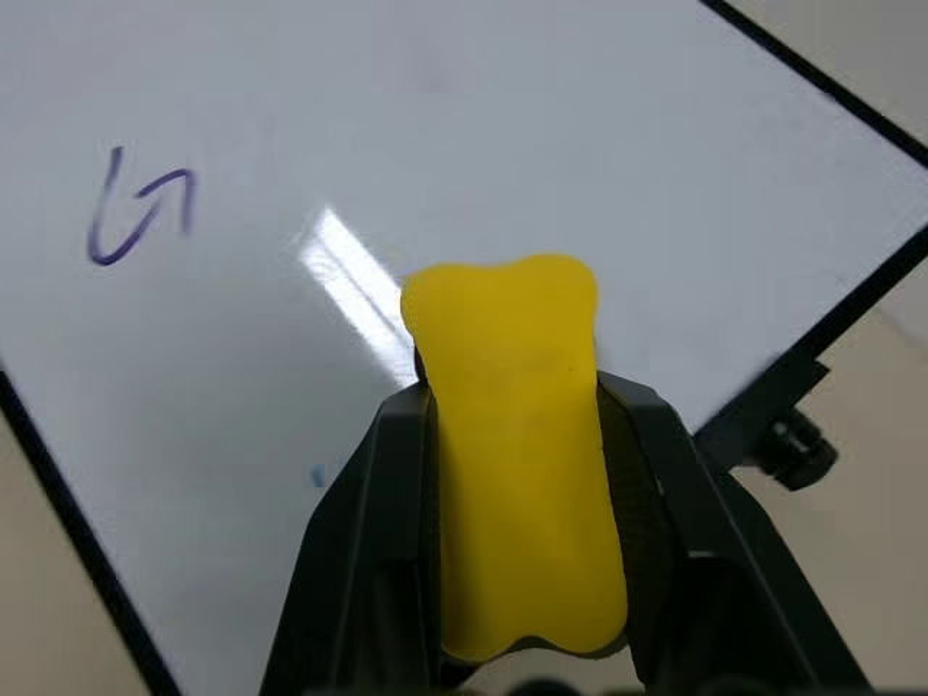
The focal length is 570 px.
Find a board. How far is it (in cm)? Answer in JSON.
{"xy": [434, 131], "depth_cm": 14.0}
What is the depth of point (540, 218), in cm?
13.1
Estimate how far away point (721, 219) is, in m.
0.128
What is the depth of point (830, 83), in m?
0.138
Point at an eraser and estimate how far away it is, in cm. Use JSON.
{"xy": [514, 451], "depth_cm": 8.8}
